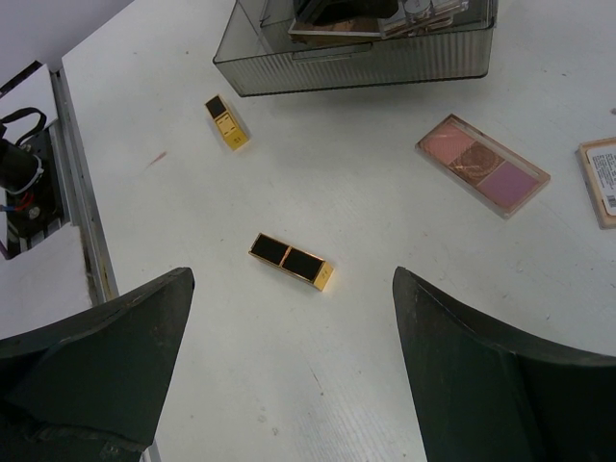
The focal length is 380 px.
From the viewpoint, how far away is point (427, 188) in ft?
1.10

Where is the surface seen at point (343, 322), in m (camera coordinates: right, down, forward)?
(0.029, 0.072, 0.314)

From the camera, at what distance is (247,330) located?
1.125 ft

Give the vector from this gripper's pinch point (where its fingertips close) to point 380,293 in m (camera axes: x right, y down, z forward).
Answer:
(0.066, 0.030, 0.164)

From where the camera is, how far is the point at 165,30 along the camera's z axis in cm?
61.0

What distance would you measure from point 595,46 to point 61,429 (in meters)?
0.45

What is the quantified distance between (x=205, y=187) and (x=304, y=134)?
129 millimetres

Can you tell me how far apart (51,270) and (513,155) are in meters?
0.53

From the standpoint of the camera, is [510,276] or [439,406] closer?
[439,406]

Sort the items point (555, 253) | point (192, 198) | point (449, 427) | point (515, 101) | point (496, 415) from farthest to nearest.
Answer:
point (192, 198) > point (515, 101) > point (555, 253) > point (449, 427) > point (496, 415)

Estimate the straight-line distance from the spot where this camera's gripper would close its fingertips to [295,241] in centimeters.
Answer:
21.4

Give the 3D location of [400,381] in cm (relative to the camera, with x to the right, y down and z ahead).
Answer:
(6.9, 10.9, 28.1)

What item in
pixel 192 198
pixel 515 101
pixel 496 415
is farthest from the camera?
pixel 192 198

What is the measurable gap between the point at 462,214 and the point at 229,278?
223 millimetres

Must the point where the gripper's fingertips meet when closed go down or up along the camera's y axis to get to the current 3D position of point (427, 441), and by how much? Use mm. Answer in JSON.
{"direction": "down", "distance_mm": 43}

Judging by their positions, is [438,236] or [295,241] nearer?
[438,236]

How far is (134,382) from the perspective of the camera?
0.10 metres

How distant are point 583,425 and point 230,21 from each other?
1.370ft

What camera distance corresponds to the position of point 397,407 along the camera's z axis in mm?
275

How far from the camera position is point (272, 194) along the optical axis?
39.4 centimetres

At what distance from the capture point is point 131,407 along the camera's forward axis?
101mm

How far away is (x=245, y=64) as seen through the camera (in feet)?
1.14

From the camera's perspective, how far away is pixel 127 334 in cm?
9.8

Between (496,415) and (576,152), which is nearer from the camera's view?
(496,415)

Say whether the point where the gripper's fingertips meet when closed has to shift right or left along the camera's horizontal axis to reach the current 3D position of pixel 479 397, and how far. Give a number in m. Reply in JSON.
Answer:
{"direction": "right", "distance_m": 0.041}

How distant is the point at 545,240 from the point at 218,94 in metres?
0.38

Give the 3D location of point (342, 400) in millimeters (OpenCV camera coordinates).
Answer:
(26, 127, 290)
